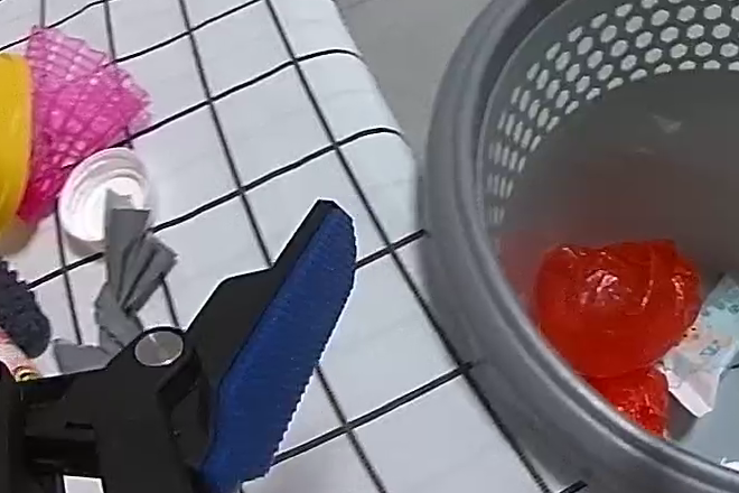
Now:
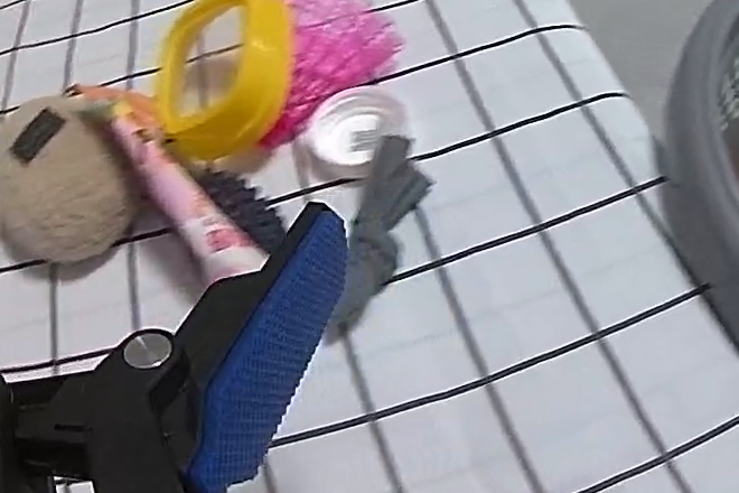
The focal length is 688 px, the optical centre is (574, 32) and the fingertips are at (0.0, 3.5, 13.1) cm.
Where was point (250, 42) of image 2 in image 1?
out of view
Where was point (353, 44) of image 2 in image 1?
[95, 102]
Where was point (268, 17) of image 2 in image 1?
[7, 86]
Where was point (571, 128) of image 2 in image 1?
[323, 177]
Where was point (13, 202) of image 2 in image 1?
out of view
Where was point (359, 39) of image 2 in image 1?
[102, 97]
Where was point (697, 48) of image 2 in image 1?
[459, 66]
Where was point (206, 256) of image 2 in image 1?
out of view
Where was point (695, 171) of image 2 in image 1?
[444, 223]
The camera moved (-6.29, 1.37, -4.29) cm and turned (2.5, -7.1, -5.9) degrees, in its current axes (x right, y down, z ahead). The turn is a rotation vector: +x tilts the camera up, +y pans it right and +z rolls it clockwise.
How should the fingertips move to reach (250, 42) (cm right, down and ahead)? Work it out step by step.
In image 1: out of view, so can't triangulate
Depth by eye ≈ 23.8 cm
Right of the camera ≈ -12.2 cm
Down from the camera ≈ 0.4 cm
From the fingertips = (right, down, depth) - fingertips = (-12.2, 0.4, 23.8) - (0.0, 3.5, 13.1) = (-12.2, -3.1, 10.7) cm
Would the fingertips close on that exact spot? no
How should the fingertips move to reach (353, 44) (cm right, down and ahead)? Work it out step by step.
In image 1: (95, 102)
Lens distortion: too large to triangulate
Depth by eye ≈ 26.8 cm
Right of the camera ≈ -8.9 cm
Down from the camera ≈ 0.5 cm
From the fingertips = (right, down, depth) - fingertips = (-8.9, 0.5, 26.8) - (0.0, 3.5, 13.1) = (-8.9, -3.0, 13.7) cm
Would the fingertips close on that exact spot? no
